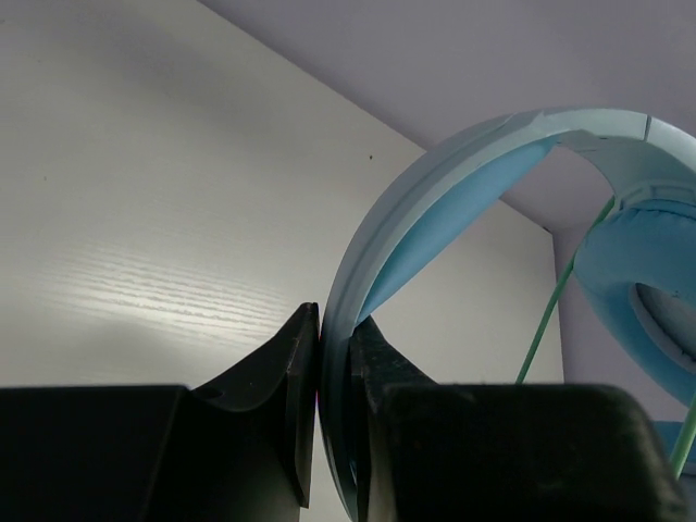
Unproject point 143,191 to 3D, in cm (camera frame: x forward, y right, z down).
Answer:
(34.1, -16.8, -6.1)

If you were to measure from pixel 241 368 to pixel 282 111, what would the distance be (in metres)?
0.415

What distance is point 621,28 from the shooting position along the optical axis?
0.421m

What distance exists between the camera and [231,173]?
0.400 m

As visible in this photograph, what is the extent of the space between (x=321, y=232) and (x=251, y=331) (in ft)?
0.443

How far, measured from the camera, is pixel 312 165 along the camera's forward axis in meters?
0.469

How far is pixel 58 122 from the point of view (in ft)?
1.017

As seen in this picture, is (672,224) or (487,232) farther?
(487,232)

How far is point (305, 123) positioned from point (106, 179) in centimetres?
22.3

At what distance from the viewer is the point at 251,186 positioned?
0.411m

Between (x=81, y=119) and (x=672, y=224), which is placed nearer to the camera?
(x=672, y=224)

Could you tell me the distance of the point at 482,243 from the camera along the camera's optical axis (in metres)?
0.678

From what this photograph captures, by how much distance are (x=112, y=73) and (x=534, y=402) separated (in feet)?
1.347

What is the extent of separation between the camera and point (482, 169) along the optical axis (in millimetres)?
128

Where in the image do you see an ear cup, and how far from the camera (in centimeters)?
[642, 283], 16.7 centimeters

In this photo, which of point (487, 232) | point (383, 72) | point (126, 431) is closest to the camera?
point (126, 431)

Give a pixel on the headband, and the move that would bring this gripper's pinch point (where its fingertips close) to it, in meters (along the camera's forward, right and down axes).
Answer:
(412,228), offset (-0.023, 0.024, -0.028)

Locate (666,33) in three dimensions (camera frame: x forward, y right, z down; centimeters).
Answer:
(42.3, 31.6, -23.4)

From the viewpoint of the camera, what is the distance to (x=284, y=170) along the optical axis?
1.451 ft
